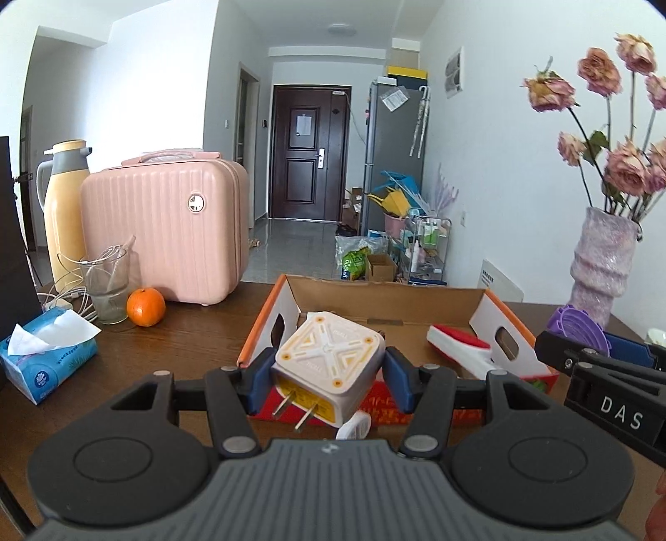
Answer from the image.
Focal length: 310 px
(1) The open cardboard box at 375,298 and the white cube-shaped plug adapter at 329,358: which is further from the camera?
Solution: The open cardboard box
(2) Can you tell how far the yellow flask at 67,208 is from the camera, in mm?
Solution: Approx. 434mm
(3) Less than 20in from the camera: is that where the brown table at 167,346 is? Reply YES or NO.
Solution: YES
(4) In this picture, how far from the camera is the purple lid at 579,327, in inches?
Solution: Approx. 6.0in
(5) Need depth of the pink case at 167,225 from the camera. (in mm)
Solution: Approx. 430mm
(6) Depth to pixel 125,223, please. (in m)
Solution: Approx. 0.426m
